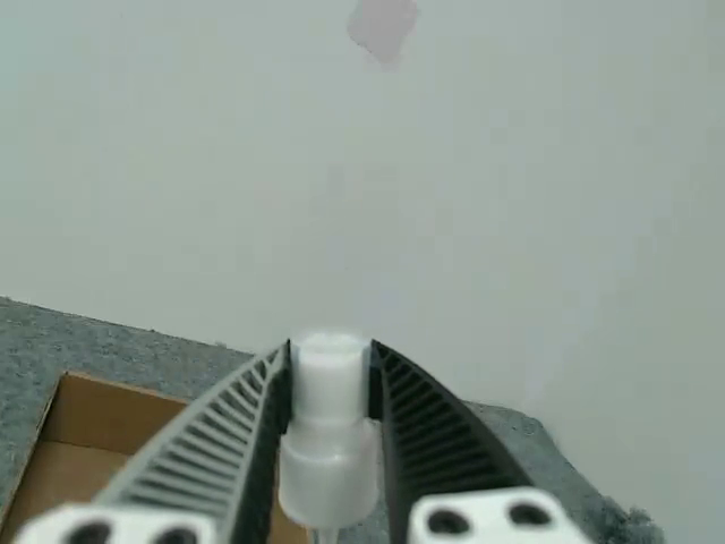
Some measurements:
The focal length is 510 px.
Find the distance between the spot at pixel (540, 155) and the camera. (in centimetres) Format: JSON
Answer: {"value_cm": 65.2}
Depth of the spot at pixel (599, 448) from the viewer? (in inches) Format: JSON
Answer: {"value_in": 30.9}
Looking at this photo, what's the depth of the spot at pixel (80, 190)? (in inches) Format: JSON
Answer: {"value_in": 20.0}
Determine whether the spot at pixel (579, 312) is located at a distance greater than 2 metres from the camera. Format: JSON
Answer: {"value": false}
